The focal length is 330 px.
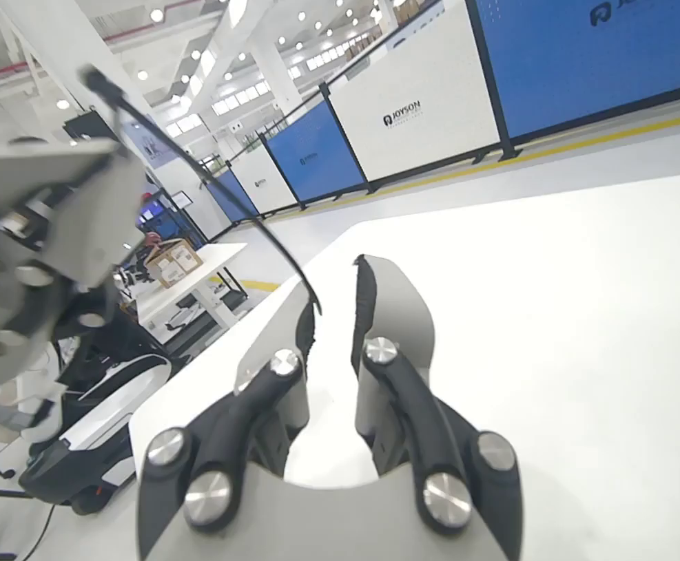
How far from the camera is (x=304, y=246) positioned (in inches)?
120.94

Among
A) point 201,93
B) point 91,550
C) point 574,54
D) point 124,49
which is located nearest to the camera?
point 91,550

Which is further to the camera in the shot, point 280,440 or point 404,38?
point 404,38

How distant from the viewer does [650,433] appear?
0.17m

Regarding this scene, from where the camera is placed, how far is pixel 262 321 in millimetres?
547

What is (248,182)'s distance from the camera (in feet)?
15.46

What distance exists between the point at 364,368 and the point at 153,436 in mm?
455

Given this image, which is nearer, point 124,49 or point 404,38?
point 404,38

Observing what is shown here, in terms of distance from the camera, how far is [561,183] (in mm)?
1665

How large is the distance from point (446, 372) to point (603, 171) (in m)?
1.88

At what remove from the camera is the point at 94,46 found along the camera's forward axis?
117.52 inches

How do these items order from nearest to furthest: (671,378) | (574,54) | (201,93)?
(671,378) → (574,54) → (201,93)

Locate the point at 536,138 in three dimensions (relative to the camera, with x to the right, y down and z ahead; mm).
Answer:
(1362, -974, 2146)

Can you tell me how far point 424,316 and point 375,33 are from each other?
6949 mm

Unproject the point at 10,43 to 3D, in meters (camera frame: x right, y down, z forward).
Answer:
(-3.817, -2.750, 3.582)

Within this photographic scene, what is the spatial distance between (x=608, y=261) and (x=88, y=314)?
385 millimetres

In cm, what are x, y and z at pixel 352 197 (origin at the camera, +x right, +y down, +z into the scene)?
(17.5, -93.7, 354.3)

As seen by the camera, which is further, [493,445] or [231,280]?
[231,280]

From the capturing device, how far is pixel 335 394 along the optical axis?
313 mm

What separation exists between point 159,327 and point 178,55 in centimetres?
478.6

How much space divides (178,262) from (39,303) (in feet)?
5.62

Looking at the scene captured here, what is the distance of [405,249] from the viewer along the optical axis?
0.51m

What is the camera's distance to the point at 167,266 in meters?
1.64
